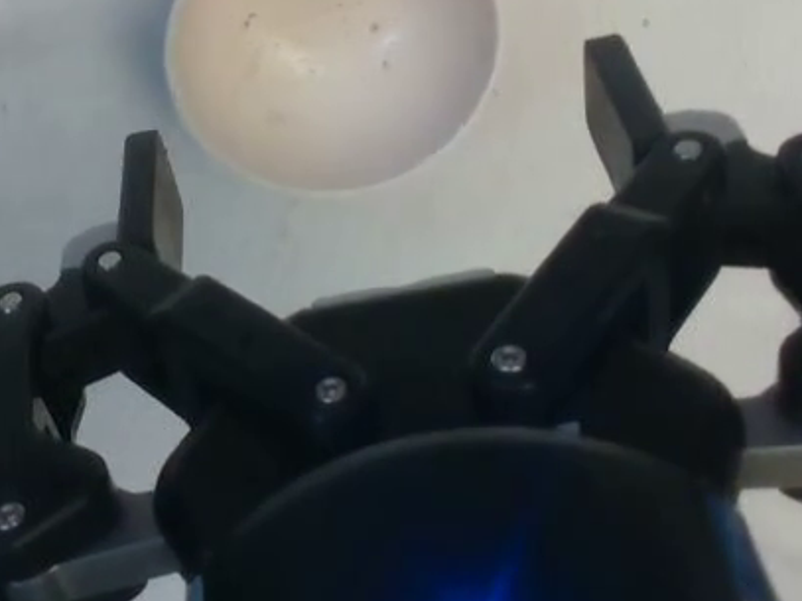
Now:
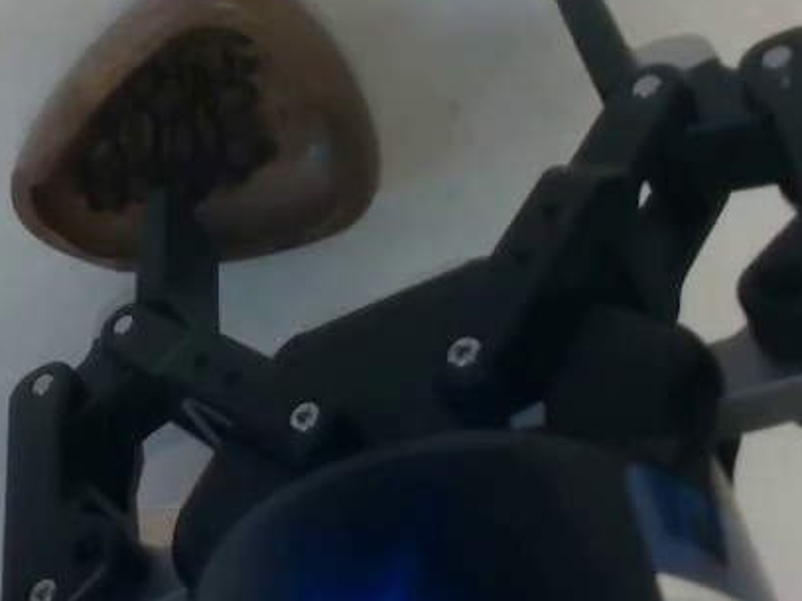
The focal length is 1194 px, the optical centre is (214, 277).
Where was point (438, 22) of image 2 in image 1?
out of view
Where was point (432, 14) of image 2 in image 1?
out of view
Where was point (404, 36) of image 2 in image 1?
out of view
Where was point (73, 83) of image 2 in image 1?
out of view
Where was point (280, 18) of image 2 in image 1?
out of view
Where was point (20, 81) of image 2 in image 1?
out of view
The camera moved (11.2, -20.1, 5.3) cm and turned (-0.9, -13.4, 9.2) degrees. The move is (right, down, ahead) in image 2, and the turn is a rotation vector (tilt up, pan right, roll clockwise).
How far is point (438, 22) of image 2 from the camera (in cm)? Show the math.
Match in image 1: out of view, so can't triangulate
Depth ≈ 28.4 cm
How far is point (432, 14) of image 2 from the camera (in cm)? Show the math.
Match in image 1: out of view, so can't triangulate
Depth ≈ 28.4 cm
